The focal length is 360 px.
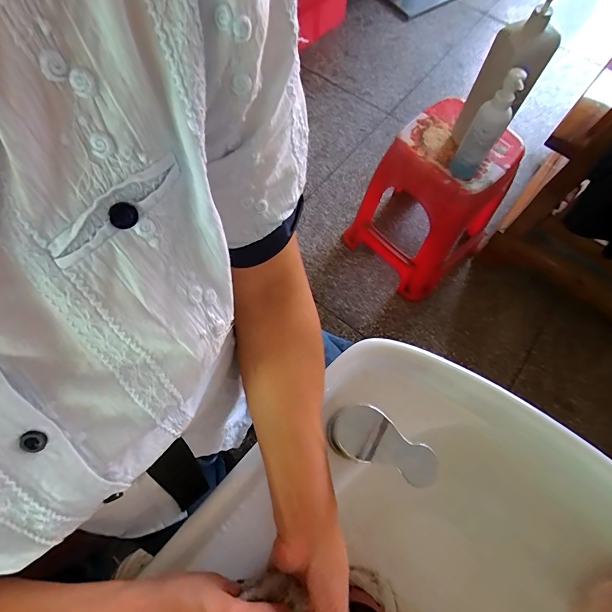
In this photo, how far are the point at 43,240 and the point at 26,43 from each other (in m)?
0.07

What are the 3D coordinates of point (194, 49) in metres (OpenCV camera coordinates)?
(-0.042, -0.095, 0.134)

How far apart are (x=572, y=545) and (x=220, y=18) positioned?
52.4cm

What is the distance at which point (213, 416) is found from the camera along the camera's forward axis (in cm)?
32.3

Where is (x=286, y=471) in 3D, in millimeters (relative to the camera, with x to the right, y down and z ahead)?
(-16, 141, 307)

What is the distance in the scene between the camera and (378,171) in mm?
1052

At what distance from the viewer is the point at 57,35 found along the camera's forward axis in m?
0.12

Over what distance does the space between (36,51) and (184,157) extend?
0.06 meters

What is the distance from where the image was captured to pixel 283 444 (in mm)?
306

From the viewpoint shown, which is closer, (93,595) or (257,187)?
(257,187)

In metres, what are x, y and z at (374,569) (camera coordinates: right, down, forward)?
(0.092, 0.355, 0.487)

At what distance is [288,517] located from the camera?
306mm

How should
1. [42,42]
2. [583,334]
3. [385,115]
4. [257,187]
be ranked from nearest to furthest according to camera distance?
1. [42,42]
2. [257,187]
3. [583,334]
4. [385,115]

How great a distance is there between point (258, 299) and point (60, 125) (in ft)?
0.58

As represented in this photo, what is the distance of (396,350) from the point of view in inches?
15.26

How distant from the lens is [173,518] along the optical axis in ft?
1.16

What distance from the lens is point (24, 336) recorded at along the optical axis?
15.7 centimetres

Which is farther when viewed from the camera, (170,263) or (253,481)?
(253,481)

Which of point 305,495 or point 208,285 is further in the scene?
point 305,495

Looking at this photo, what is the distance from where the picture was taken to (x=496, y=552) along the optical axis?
39.8 centimetres

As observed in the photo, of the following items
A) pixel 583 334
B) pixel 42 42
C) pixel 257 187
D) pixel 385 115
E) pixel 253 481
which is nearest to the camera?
pixel 42 42

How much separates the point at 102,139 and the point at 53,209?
3.3cm

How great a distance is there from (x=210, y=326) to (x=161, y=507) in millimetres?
237
